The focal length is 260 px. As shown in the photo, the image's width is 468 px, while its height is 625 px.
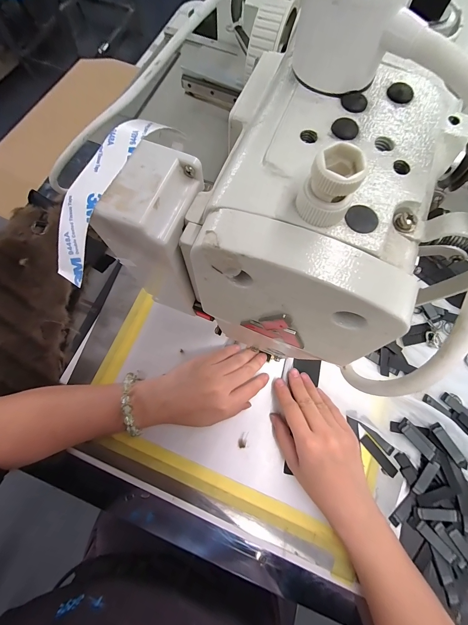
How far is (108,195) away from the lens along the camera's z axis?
0.115m

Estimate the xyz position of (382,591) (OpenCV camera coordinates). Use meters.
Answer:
(0.132, 0.248, 0.232)

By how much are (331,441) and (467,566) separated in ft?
0.693

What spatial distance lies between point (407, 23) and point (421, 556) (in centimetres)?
44.4

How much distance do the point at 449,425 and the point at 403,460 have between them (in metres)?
0.069

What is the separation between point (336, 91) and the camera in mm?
116

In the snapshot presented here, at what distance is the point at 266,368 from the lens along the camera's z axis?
33.9 cm

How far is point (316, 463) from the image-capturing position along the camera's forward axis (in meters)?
0.257

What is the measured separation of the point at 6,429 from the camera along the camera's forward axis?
24.3cm

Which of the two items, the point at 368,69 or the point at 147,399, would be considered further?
the point at 147,399

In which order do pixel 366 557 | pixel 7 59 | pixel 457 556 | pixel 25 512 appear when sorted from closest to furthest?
pixel 366 557 < pixel 457 556 < pixel 25 512 < pixel 7 59

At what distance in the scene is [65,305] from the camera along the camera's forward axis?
0.347m

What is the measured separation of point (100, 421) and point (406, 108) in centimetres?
34.5

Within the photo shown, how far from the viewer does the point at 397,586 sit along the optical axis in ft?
0.740

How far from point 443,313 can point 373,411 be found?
17.1cm

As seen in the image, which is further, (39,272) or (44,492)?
(44,492)

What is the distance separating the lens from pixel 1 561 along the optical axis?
95.6 centimetres

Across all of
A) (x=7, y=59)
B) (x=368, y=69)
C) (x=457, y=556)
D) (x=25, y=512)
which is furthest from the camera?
(x=7, y=59)

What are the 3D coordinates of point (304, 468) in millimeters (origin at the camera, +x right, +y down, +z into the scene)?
(72, 160, 268)

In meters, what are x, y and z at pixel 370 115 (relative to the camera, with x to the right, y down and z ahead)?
(0.061, -0.088, 0.116)

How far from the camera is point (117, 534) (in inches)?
13.85

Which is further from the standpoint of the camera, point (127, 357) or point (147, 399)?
point (127, 357)

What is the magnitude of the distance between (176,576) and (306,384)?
0.282 meters
